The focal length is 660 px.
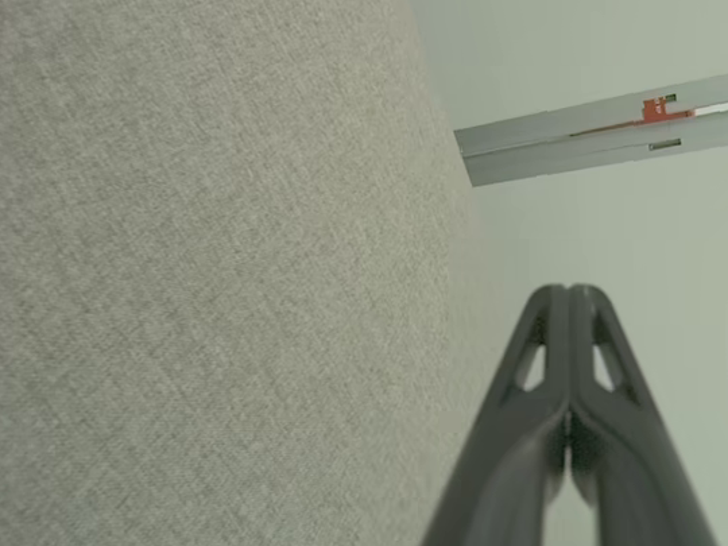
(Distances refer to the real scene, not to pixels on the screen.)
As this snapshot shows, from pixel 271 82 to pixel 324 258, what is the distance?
6.7 centimetres

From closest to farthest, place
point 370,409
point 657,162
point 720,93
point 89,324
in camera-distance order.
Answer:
point 89,324 → point 370,409 → point 720,93 → point 657,162

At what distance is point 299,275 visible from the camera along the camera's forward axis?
0.826 ft

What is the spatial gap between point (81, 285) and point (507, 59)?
1.977 ft

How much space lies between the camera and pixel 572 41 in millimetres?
657

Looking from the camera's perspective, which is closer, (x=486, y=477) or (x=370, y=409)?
(x=486, y=477)

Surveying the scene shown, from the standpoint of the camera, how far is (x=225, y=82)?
0.769 feet

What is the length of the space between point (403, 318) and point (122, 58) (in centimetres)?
16.0

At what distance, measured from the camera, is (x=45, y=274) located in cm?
17.3

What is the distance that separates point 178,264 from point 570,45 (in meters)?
0.575

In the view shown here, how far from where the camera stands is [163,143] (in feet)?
0.682

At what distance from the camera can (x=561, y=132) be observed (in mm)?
712

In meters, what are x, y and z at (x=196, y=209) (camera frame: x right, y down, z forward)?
(-0.047, -0.019, 0.214)

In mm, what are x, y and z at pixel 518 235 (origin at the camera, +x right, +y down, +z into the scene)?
(187, -48, 793)

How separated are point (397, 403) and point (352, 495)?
1.94 inches

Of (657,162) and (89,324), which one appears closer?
(89,324)

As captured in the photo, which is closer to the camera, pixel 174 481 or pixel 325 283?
pixel 174 481

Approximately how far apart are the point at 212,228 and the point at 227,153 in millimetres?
28

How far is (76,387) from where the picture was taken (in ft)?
0.578

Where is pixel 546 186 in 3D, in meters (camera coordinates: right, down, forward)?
(0.211, -0.103, 0.748)

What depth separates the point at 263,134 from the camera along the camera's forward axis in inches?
9.72

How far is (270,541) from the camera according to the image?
8.69 inches

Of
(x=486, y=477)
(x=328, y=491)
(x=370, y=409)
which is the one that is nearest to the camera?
(x=486, y=477)
